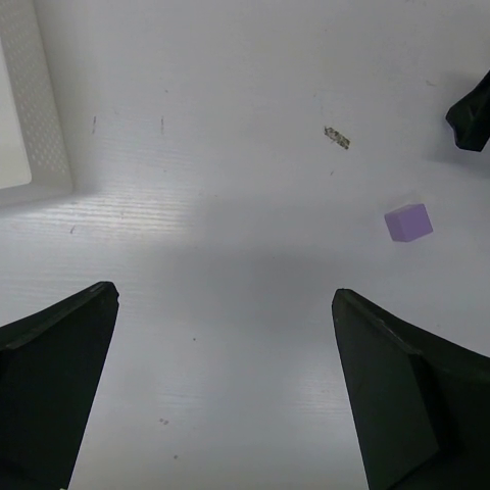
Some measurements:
### Which side edge of the image is the light purple cube at (407, 224) close to, left or right?
A: left B: right
B

### To centre the light purple cube at (407, 224) in a zoomed-in view, which direction should the image itself be dragged, left or right?
A: left B: right
A

